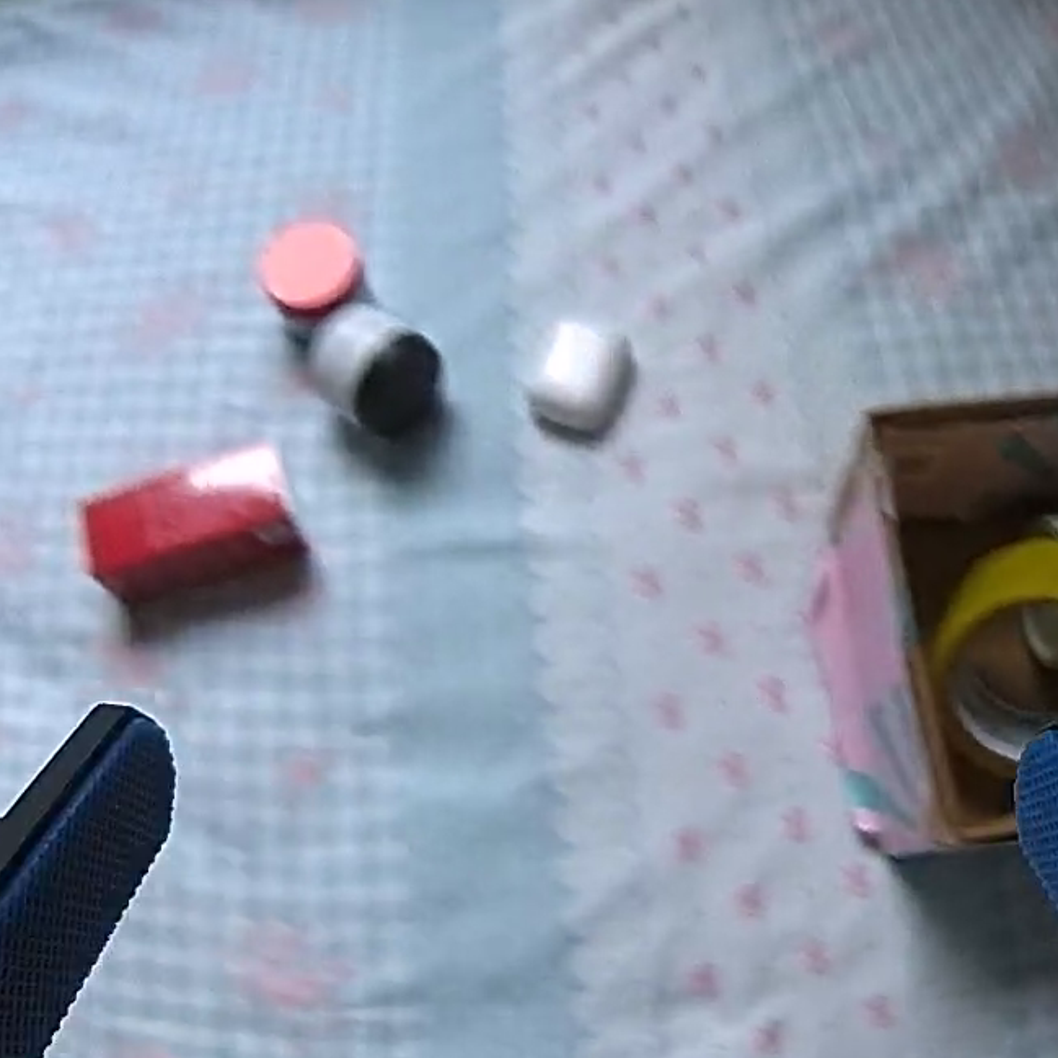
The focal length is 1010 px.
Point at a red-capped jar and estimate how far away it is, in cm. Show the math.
Position in the image: (310, 269)
Edge pixels: (266, 294), (354, 241)
Apparent span = √((354 − 266)² + (294 − 241)²) = 103 px
Actual span ≈ 5.4 cm
Depth = focal length × actual span / apparent span = 1010 × 5.4 / 103 = 53.0 cm
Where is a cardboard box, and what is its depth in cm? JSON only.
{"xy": [886, 579], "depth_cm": 36.4}
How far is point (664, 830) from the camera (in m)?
0.407
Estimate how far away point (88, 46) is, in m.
0.647
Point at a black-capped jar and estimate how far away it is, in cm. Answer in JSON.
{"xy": [380, 370], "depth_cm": 46.8}
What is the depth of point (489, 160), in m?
0.586
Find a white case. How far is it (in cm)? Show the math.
Position in the image: (579, 379)
Edge pixels: (554, 434), (607, 328)
Apparent span = √((607 − 554)² + (434 − 328)²) = 119 px
Actual span ≈ 6.0 cm
Depth = focal length × actual span / apparent span = 1010 × 6.0 / 119 = 50.9 cm
